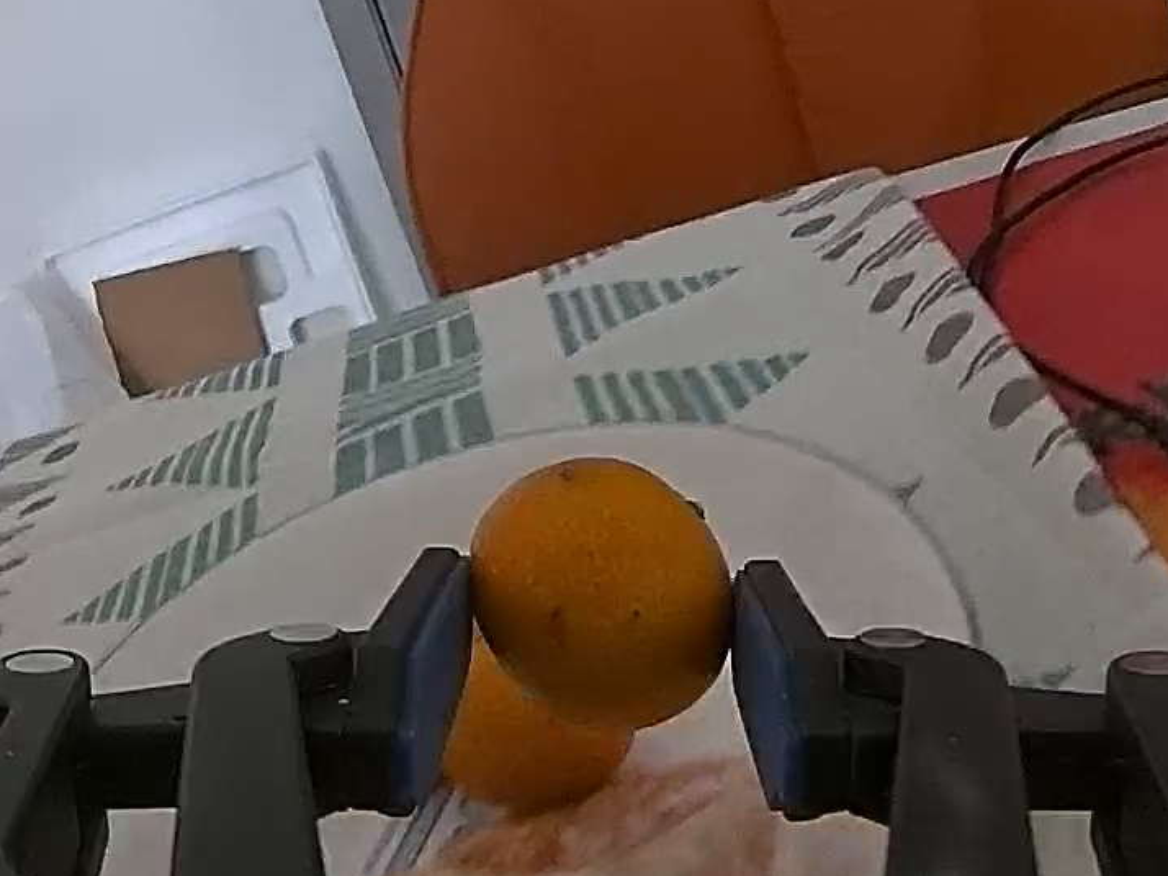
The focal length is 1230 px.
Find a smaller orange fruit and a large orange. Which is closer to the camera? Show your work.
Smaller orange fruit: pixel (514, 755), depth ~ 22.3 cm
Large orange: pixel (596, 570), depth ~ 12.3 cm
Comparison: 12.3 < 22.3
Closer to the camera: large orange
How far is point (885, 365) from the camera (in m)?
0.357
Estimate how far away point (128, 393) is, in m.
1.702
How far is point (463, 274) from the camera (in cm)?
68.1
